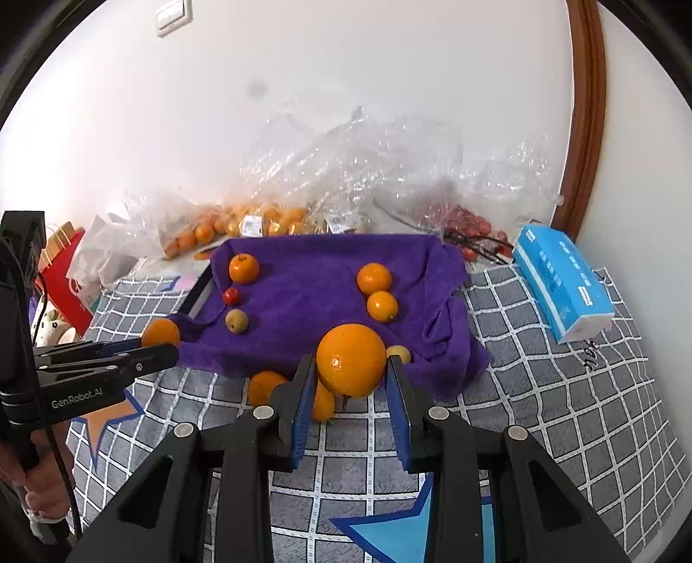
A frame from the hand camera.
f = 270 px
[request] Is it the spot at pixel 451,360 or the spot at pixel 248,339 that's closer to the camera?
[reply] the spot at pixel 451,360
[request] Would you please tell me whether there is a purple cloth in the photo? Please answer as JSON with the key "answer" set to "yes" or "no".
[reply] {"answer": "yes"}
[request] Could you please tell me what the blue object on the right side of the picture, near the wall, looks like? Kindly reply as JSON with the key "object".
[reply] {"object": "a blue and white rectangular package"}
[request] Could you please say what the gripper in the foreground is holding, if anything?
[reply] An orange
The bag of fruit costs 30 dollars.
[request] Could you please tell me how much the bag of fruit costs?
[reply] 30 dollars
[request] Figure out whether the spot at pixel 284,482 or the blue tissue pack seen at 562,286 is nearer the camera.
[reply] the spot at pixel 284,482
